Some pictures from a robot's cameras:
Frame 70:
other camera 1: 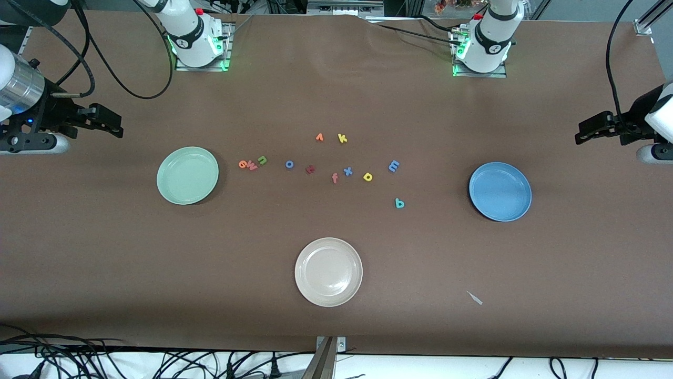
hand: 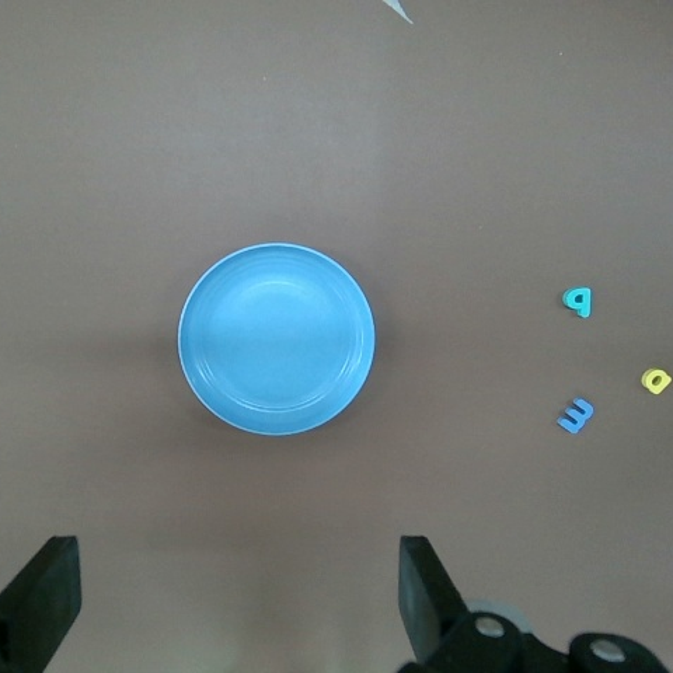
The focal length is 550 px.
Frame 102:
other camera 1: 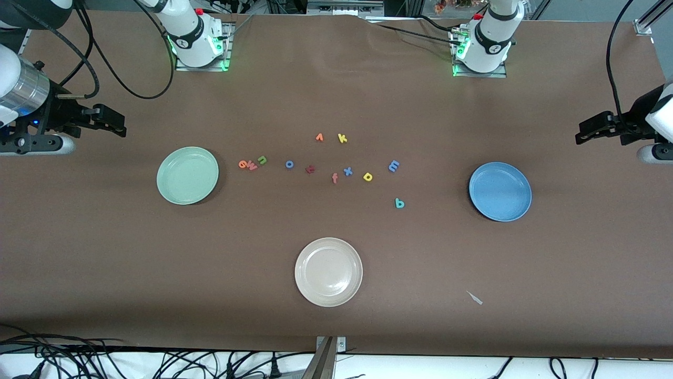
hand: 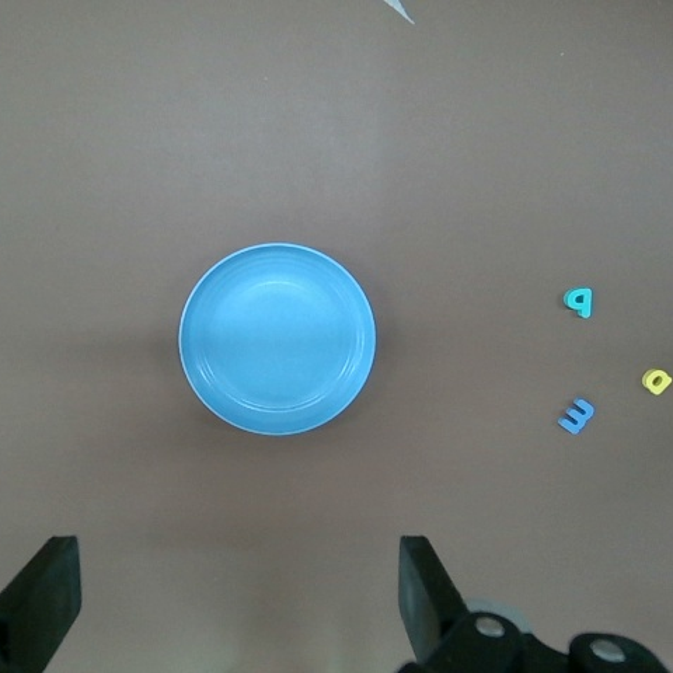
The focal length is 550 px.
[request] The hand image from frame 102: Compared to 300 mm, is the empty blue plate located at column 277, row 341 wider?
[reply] No
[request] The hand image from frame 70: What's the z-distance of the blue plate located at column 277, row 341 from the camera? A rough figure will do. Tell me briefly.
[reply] Depth: 565 mm.
